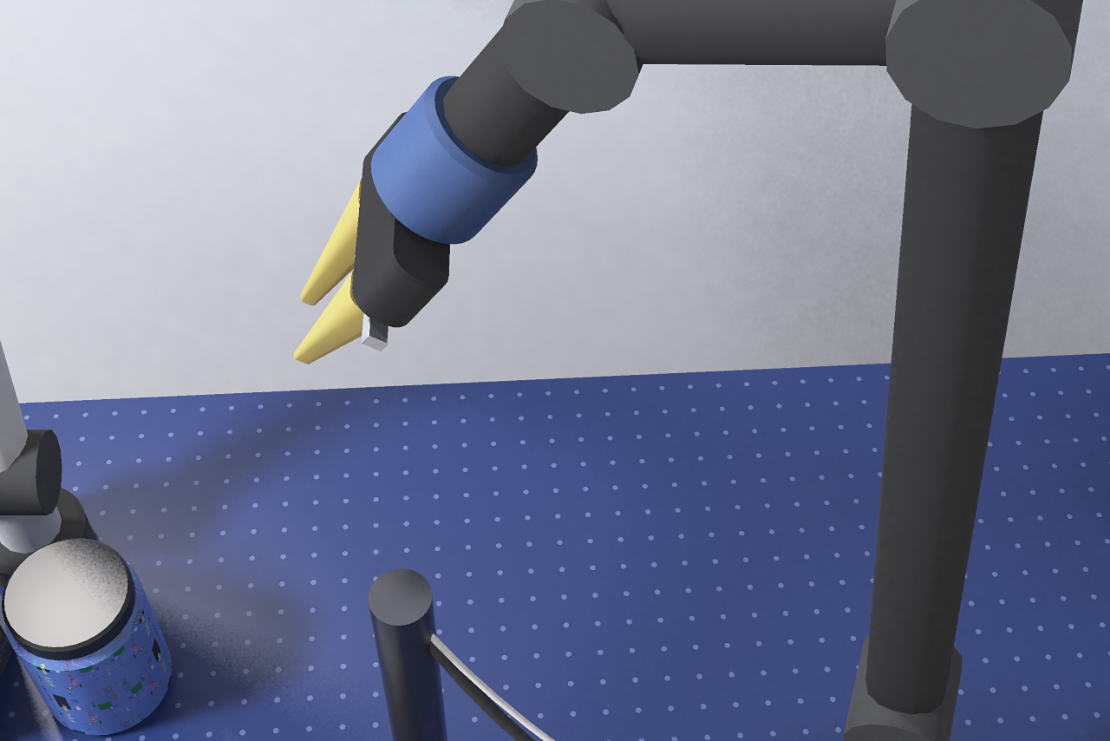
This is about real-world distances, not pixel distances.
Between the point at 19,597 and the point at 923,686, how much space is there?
1.675 ft

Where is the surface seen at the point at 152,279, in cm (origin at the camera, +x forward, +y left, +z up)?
(150.1, 38.6, 8.7)

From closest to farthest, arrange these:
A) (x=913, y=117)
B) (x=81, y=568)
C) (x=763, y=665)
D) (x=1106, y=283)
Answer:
1. (x=913, y=117)
2. (x=81, y=568)
3. (x=763, y=665)
4. (x=1106, y=283)

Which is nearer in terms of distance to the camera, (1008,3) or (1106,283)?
(1008,3)

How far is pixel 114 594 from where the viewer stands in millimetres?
909

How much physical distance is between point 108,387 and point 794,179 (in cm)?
73.8

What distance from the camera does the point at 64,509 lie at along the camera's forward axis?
103.8cm

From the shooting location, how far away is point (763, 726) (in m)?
0.991

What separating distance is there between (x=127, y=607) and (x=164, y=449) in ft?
0.720

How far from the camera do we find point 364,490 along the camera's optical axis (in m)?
1.090

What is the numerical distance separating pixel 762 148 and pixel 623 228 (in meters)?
0.157

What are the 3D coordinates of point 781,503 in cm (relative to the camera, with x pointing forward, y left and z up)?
(108.8, -15.8, -9.3)

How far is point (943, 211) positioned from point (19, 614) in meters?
0.614

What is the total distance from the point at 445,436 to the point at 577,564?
5.49 inches

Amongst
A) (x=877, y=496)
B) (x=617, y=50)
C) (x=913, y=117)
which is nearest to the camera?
(x=913, y=117)

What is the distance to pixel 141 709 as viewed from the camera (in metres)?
0.972

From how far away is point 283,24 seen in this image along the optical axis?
4.130ft

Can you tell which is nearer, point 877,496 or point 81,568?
point 81,568

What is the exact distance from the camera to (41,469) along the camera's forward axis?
3.155 feet

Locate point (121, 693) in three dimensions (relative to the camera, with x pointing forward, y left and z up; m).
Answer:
(0.944, 0.261, -0.195)

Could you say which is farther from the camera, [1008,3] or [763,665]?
[763,665]

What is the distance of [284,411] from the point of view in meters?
1.129

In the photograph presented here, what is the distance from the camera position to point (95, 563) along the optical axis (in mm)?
921
